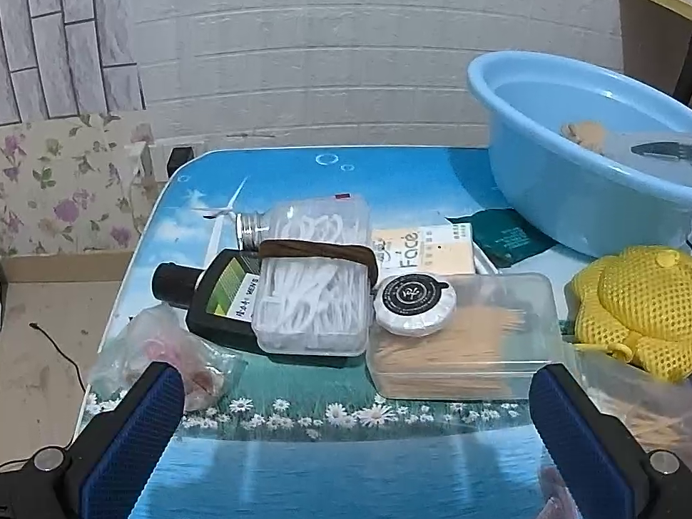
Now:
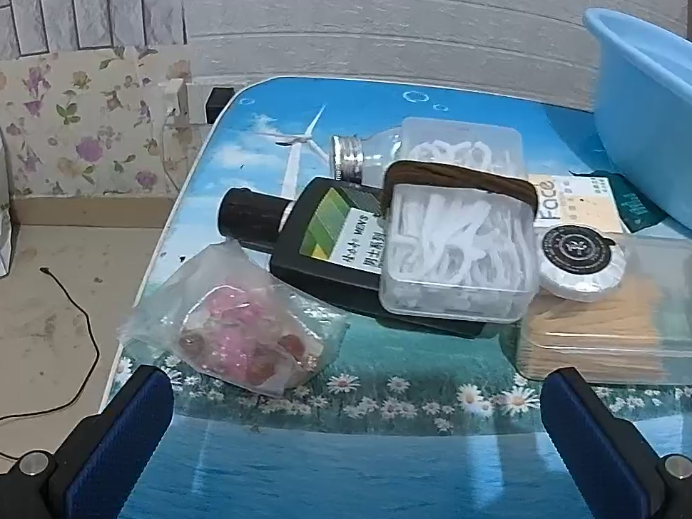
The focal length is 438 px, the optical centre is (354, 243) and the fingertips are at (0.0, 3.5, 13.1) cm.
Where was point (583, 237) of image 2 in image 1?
[418, 284]
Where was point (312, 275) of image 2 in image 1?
[214, 327]
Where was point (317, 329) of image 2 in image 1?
[219, 366]
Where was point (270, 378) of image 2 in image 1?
[188, 403]
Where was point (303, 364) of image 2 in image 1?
[210, 392]
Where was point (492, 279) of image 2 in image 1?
[332, 325]
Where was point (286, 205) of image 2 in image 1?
[199, 274]
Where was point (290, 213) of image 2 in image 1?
[201, 281]
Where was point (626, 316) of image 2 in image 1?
[470, 344]
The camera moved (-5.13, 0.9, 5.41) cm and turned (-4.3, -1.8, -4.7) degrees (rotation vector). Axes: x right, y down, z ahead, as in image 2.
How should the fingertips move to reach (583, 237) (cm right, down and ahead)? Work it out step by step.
In image 1: (418, 284)
Lens distortion: too large to triangulate
Depth by eye ≈ 15.5 cm
Right of the camera ≈ 8.9 cm
Down from the camera ≈ -0.2 cm
Offset = (right, down, depth) - fingertips = (8.9, -0.2, 15.5) - (0.0, 3.5, 13.1) = (8.9, -3.7, 2.4) cm
Is that point where the fingertips would close? no
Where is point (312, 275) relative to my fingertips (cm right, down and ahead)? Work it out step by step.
In image 1: (214, 327)
Lens distortion: too large to triangulate
Depth by eye ≈ 16.3 cm
Right of the camera = (x - centre x) · depth / focal length = (312 - 354) · 16.3 / 438 = -1.6 cm
Down from the camera = (y - centre y) · depth / focal length = (275 - 243) · 16.3 / 438 = 1.2 cm
Offset = (right, down, depth) - fingertips = (-1.6, 1.2, 16.3) - (0.0, 3.5, 13.1) = (-1.6, -2.3, 3.2) cm
Is that point where the fingertips would close? no
